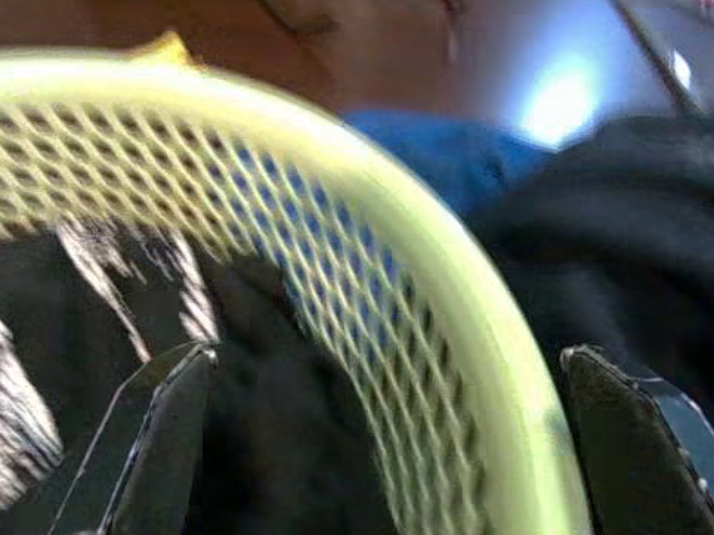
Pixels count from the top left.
Which is nearer in depth, the basket at 463,365 or pixel 399,135?
A) pixel 399,135
B) the basket at 463,365
B
At what distance from the camera does pixel 278,9 appear?
A) 42.6 centimetres
B) 10.2 centimetres
C) 87.0 centimetres
D) 20.8 centimetres
A
Along the viewing direction, how far away is pixel 110,515?
A) 10.8 centimetres
B) 6.5 centimetres
B
